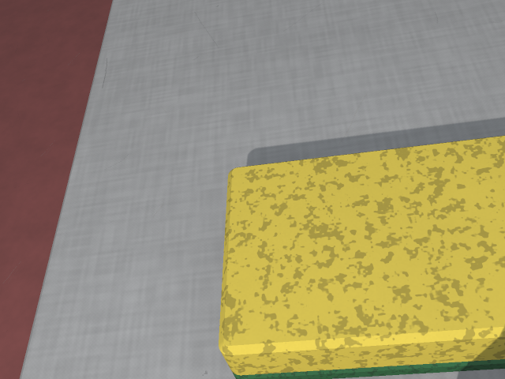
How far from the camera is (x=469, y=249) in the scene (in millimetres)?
169

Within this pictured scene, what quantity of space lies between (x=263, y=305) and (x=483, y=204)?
0.075 m

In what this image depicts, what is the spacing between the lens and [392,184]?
0.190 m

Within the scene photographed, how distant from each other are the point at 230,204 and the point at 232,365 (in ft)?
0.179

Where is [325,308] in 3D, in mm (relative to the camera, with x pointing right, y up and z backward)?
(21, -34, -166)

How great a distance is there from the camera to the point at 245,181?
0.203 m

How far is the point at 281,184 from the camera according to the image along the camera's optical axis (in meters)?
0.199

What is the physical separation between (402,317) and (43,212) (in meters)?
1.283

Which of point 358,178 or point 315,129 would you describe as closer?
point 358,178

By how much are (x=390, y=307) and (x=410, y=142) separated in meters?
0.091

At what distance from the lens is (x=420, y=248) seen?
0.172 meters

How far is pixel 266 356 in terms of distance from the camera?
0.165m

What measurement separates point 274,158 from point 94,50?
5.253 feet

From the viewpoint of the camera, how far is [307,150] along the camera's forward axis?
241 mm

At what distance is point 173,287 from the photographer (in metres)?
0.210

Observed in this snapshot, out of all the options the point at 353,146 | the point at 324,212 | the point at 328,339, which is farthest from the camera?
the point at 353,146

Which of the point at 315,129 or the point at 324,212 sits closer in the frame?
the point at 324,212

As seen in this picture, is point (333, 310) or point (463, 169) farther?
point (463, 169)

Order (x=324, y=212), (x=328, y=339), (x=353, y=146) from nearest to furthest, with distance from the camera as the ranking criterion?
(x=328, y=339) < (x=324, y=212) < (x=353, y=146)

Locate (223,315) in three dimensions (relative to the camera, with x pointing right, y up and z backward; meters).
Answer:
(-0.009, -0.038, -0.171)

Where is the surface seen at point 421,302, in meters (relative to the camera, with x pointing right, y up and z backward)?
(0.048, -0.032, -0.161)

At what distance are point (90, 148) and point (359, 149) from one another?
0.124 metres

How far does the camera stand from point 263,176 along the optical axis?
20.3 centimetres
